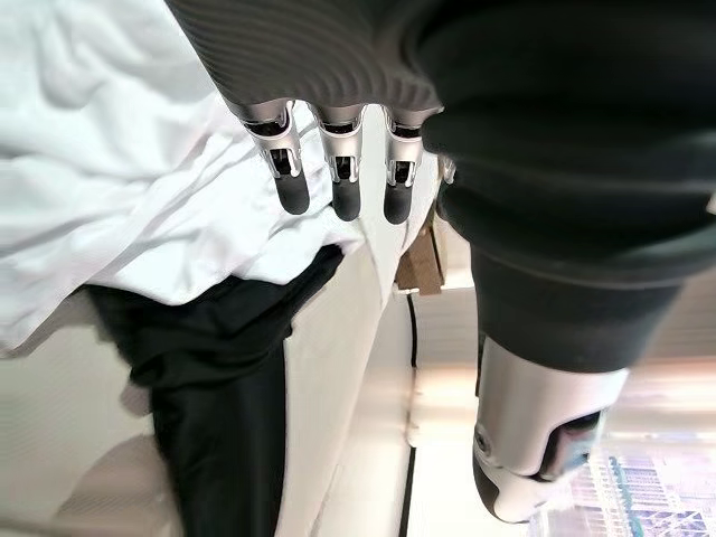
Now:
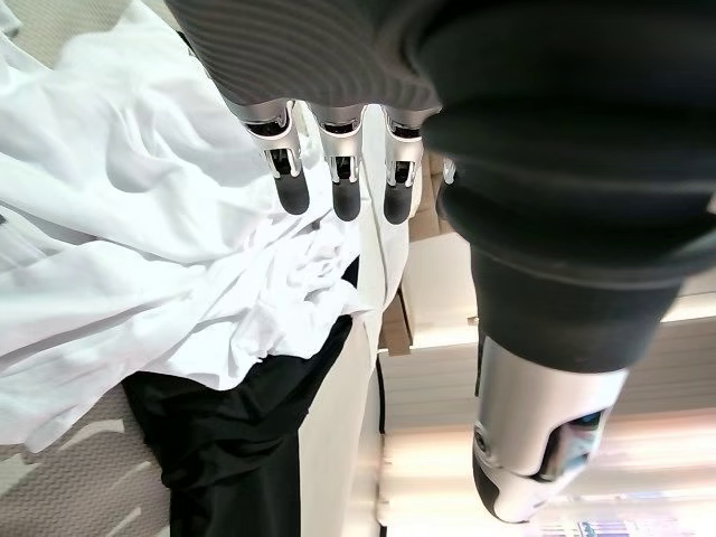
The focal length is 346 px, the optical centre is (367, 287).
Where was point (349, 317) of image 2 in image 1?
[336, 247]
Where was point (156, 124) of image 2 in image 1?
[81, 37]
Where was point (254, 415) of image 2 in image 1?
[223, 330]
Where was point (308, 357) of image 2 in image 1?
[284, 283]
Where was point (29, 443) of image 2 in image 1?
[7, 340]
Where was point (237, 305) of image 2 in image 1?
[189, 225]
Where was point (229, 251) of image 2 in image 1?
[169, 168]
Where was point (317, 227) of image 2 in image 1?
hidden
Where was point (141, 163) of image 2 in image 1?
[70, 79]
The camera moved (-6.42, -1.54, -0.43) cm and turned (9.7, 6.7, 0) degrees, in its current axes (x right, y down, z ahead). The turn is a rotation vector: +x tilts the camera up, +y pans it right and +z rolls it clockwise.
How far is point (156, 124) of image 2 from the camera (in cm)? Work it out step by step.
Same point in image 1: (81, 37)
Lens distortion: small
Corrected for the turn = (81, 37) rotated by (-9.7, -6.7, 0) degrees = (42, 97)
Disparity in x = 42 - 156 = -114 px
Pixels from centre = 42 - 367 = -325 px
Depth = (focal length * move right - pixels from centre * move ahead) / disparity = (346 * (-6.42) - (-325) * (-0.43)) / (-114) = (-2221.32 - 139.75) / (-114) = -2361.07 / (-114) = 20.7 cm
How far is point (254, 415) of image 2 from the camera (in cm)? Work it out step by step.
Same point in image 1: (223, 330)
Lens distortion: small
Corrected for the turn = (223, 330) rotated by (-9.7, -6.7, 0) degrees = (166, 396)
Disparity in x = 166 - 254 = -88 px
Pixels from centre = 166 - 367 = -201 px
Depth = (focal length * move right - pixels from centre * move ahead) / disparity = (346 * (-6.42) - (-201) * (-0.43)) / (-88) = (-2221.32 - 86.43) / (-88) = -2307.75 / (-88) = 26.2 cm
